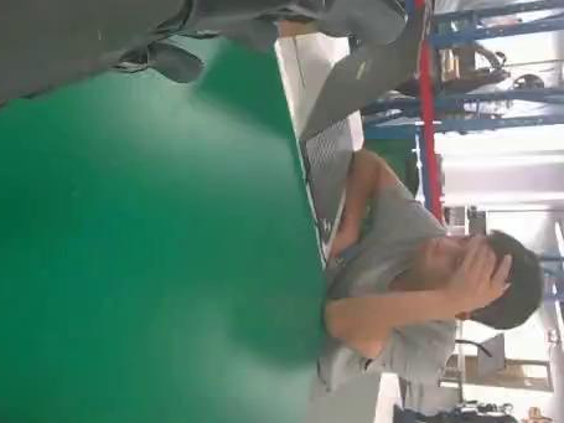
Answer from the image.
how far the point at (x=372, y=290) from the point at (x=420, y=350)
Answer in cm.
14.8 cm
Tell me the distance from the camera to the point at (x=372, y=290). Answer in cm.
98.8 cm
Say the depth of the point at (x=420, y=350). Answer in cm.
100.6 cm
what's the real distance the point at (x=347, y=334) to the point at (x=392, y=233)
Answer in cm.
23.5 cm
Compute the depth of the point at (x=347, y=334) in camera coordinates. Answer in cm.
94.2 cm
How far away from the viewer does the point at (x=386, y=242) sit (cm)?
104.8 cm
Is the point at (x=392, y=233) less than 230 cm away from where the picture was taken?
yep
